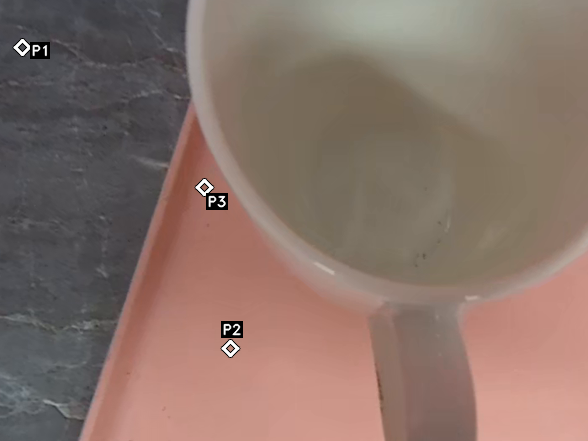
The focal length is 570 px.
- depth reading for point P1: 218 millimetres
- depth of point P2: 190 millimetres
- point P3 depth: 201 millimetres
